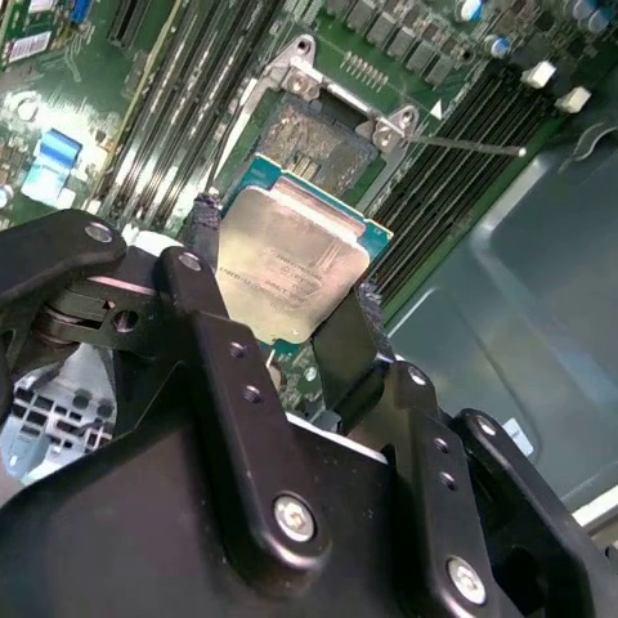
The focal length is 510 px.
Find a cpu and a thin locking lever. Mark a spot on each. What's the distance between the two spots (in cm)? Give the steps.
Cpu: pixel (290, 265), depth: about 14.3 cm
Thin locking lever: pixel (471, 147), depth: about 23.2 cm
Offset in the image plane: about 11.1 cm
Depth offset = 23.2 - 14.3 = 8.9 cm
Straight-line distance = sqrt(offset in the image plane^2 + depth offset^2) = sqrt(11.1^2 + 8.9^2) = 14.2 cm
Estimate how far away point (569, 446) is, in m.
0.161
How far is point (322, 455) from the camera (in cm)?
8.5
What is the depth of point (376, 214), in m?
0.250
